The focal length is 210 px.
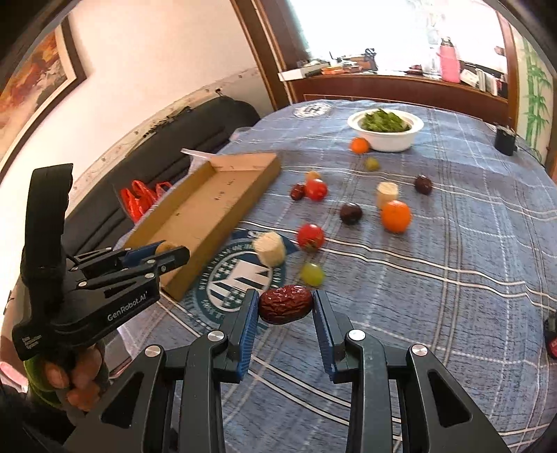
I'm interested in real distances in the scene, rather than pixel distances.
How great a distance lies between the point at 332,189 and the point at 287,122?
0.404 m

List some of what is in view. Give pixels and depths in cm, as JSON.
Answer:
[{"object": "dark plum", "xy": [351, 213], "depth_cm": 24.7}, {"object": "wrinkled red jujube", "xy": [285, 304], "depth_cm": 11.4}, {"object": "small orange", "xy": [359, 145], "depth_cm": 34.5}, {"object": "red tomato", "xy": [311, 237], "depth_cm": 23.3}, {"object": "green grape", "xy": [312, 274], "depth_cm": 21.1}]

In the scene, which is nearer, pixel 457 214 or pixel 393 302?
pixel 393 302

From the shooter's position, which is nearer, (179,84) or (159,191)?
(159,191)

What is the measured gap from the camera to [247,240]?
0.292 m

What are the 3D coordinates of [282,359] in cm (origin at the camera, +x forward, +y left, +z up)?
(17.3, 0.1, -10.8)

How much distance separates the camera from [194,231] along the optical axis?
0.343 meters

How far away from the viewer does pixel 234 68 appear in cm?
124.3

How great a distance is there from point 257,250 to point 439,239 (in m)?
0.213

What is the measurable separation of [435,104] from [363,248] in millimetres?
753

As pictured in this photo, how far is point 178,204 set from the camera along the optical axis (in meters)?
0.427

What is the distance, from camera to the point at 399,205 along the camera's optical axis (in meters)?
0.213

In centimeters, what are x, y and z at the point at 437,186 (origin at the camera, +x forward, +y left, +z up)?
(25.5, -23.1, 7.9)

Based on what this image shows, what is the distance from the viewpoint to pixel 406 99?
1.973ft

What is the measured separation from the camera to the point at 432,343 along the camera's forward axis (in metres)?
0.137

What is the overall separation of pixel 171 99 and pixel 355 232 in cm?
156.3

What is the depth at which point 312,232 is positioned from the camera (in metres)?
0.235

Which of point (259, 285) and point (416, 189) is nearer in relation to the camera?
point (259, 285)
